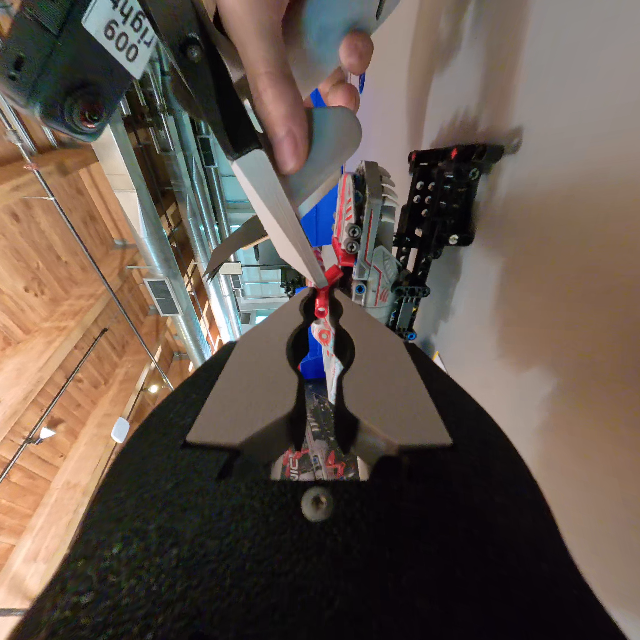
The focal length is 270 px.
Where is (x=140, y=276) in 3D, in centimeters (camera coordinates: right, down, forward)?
(-294.9, -72.1, 441.9)

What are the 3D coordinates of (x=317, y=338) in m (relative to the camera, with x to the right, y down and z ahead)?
(-0.002, 0.012, 0.183)

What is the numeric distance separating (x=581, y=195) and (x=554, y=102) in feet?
0.13

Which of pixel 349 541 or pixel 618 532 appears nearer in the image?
pixel 349 541

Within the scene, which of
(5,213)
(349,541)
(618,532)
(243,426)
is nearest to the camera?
(349,541)

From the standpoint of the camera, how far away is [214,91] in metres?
0.10

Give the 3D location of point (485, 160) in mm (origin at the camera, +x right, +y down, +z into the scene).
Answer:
(74, -71, 120)

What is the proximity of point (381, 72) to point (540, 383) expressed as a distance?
0.33m

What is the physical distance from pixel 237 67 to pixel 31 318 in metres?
3.80

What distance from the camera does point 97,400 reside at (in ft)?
11.47

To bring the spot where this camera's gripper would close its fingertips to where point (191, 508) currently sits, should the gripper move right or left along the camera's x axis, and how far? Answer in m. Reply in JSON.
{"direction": "left", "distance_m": 0.024}

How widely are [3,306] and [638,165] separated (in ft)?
12.30

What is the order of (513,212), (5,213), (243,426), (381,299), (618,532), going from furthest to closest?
(5,213), (381,299), (513,212), (618,532), (243,426)

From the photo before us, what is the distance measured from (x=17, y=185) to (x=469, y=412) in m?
3.51

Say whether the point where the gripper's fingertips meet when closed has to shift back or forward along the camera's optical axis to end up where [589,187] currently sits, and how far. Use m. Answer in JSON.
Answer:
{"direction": "back", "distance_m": 0.061}

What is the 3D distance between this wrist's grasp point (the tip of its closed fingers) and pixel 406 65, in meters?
0.22

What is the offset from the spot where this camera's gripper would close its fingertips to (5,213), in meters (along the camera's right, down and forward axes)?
(-2.860, -0.950, 2.287)

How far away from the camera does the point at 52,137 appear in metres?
2.90

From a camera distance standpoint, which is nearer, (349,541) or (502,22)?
(349,541)

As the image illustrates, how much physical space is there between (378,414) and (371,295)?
0.312 ft

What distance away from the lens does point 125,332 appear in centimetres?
413.4

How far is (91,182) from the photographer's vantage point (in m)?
3.41

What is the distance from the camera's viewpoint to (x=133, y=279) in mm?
4337

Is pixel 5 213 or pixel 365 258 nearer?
pixel 365 258

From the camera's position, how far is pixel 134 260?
12.483 ft

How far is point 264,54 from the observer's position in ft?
0.34

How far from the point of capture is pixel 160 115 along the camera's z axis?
14.271 ft
